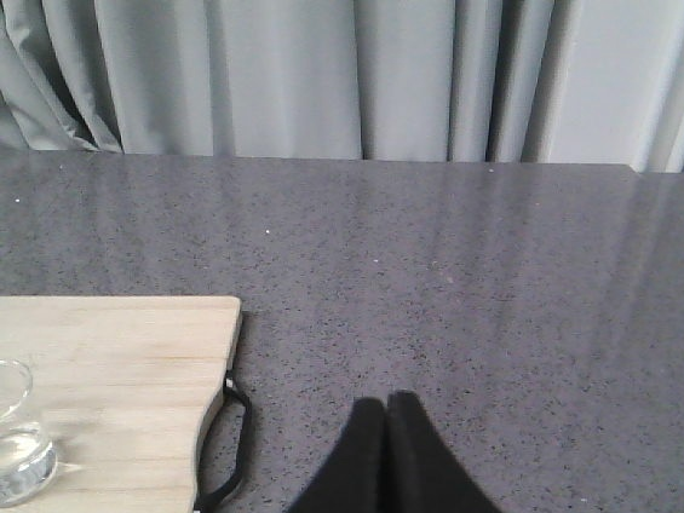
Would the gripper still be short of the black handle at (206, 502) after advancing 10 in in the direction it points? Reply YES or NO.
NO

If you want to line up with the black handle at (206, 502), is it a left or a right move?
Left

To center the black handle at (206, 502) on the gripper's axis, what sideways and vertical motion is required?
3.8 in left / 6.0 in down

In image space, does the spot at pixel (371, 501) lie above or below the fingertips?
Below

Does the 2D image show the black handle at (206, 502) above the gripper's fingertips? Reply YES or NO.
NO

